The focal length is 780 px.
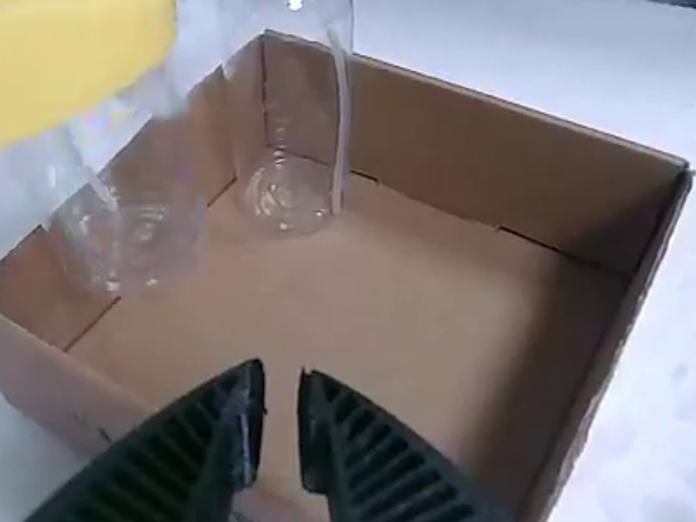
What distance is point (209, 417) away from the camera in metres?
0.12

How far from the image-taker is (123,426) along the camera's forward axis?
0.20m

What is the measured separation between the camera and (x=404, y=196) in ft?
1.07

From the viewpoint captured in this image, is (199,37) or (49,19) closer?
(49,19)

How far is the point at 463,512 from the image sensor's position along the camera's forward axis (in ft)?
0.33

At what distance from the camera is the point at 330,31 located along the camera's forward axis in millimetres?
247

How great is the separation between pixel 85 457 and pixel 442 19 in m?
0.31

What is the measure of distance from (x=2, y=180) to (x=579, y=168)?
0.800 feet

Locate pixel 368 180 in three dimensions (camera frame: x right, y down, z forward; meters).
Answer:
(0.009, -0.034, 0.331)

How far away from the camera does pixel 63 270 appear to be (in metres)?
0.25

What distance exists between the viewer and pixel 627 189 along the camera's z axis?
264 mm

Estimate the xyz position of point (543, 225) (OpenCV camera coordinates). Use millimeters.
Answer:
(73, -13, 294)

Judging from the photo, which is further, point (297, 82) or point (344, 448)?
point (297, 82)

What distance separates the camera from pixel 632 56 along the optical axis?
40.9 cm

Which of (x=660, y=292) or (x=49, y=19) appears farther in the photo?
(x=660, y=292)

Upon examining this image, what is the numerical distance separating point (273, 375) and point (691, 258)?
0.551ft

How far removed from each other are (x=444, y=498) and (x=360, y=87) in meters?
0.22

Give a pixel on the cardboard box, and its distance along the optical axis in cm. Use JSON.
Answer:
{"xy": [494, 184], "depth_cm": 29.5}
